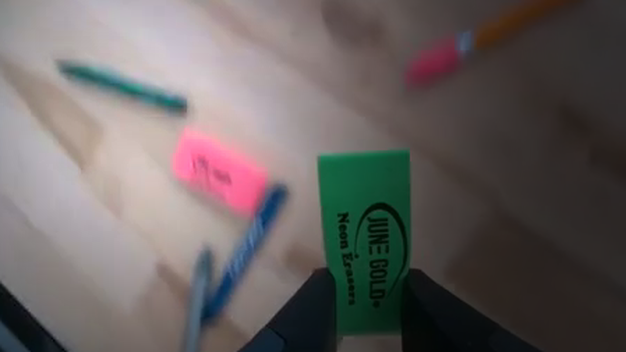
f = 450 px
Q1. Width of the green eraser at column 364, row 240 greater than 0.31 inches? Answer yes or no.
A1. yes

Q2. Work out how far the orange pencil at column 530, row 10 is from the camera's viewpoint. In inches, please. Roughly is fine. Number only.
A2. 7

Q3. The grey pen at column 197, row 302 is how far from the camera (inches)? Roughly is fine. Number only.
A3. 9

